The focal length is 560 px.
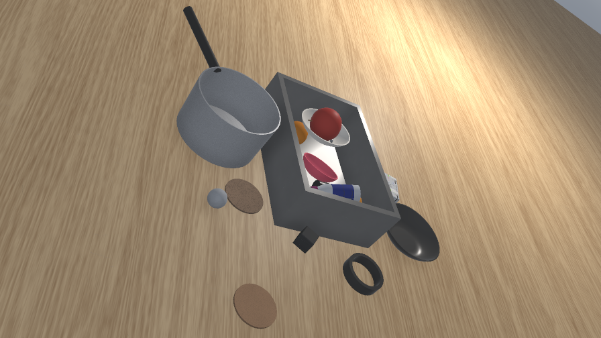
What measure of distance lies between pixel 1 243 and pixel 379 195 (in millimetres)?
792

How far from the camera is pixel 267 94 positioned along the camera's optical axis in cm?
129.0

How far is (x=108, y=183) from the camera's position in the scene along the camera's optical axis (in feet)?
3.32

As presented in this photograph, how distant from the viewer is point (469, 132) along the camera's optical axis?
7.065 feet

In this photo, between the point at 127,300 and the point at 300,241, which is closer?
the point at 127,300

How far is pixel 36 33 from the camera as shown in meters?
1.16

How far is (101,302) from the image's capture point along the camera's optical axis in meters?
0.85

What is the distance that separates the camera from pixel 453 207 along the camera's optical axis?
168.7 centimetres

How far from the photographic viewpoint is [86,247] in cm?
90.2

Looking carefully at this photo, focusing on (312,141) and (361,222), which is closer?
(361,222)

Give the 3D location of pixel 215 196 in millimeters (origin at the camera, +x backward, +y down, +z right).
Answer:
(-1095, 54, -165)

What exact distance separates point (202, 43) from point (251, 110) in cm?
18.9

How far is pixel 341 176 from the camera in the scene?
144.9 centimetres

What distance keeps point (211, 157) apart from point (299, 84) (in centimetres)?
32.9

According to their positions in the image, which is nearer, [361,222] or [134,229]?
[134,229]

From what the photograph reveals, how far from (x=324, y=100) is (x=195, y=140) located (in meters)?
0.40

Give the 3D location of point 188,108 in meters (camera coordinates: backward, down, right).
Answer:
(-1.185, -0.127, -0.236)

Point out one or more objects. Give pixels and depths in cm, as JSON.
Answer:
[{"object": "bowl", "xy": [414, 235], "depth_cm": 145.6}, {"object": "coaster", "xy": [243, 196], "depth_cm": 118.7}]
